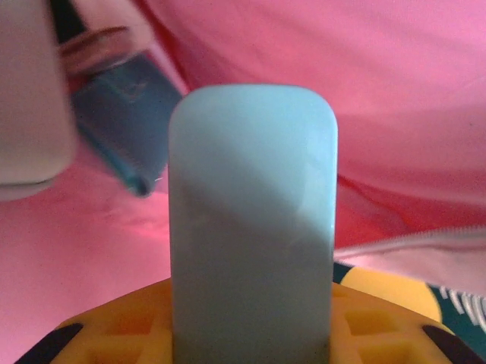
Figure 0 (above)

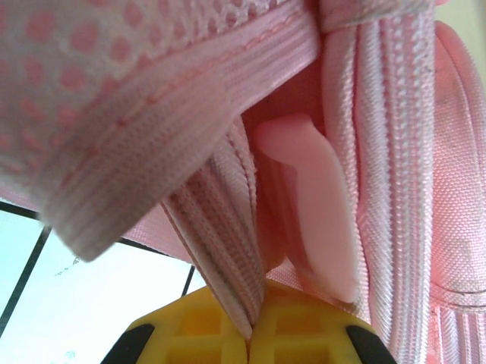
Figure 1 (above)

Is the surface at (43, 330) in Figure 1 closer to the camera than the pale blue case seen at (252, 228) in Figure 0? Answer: nope
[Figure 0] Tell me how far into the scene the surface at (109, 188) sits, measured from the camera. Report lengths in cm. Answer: 19.4 centimetres
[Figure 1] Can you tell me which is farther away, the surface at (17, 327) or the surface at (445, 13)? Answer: the surface at (445, 13)
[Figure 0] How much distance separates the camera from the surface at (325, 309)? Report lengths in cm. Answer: 6.3 centimetres
